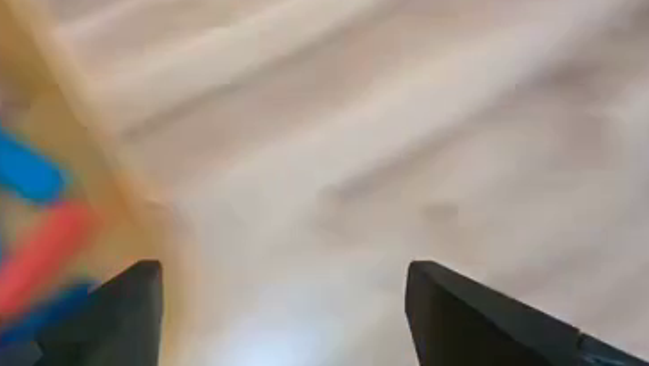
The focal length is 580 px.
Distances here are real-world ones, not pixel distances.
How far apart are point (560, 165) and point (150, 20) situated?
309 millimetres

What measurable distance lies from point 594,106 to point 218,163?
0.289 meters

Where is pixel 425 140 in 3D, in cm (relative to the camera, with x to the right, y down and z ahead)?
(6.8, -3.0, 41.7)

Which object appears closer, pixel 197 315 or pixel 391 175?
pixel 197 315

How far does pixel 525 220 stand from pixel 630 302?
0.097m

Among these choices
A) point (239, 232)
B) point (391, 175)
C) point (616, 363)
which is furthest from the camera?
point (391, 175)

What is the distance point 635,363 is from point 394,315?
323mm

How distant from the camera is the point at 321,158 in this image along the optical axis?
15.40 inches

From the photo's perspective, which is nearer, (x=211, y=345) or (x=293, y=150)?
(x=211, y=345)

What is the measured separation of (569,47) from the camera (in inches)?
18.44

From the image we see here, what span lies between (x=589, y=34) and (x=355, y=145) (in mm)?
214

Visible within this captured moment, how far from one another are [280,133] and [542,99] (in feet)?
0.662

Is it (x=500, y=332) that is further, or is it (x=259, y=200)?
(x=259, y=200)

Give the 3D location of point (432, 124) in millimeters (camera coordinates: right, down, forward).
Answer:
(73, -41, 421)

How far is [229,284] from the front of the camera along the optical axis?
358mm

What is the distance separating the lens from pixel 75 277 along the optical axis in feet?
1.065

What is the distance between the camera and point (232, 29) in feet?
1.269

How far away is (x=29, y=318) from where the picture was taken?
0.986ft

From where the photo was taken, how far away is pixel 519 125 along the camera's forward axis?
17.43 inches

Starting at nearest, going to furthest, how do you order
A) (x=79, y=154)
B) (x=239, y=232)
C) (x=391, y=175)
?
(x=79, y=154)
(x=239, y=232)
(x=391, y=175)

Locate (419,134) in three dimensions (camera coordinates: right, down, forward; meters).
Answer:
(0.064, -0.033, 0.417)

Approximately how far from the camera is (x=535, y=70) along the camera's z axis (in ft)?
1.494

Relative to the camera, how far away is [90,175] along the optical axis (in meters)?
0.335
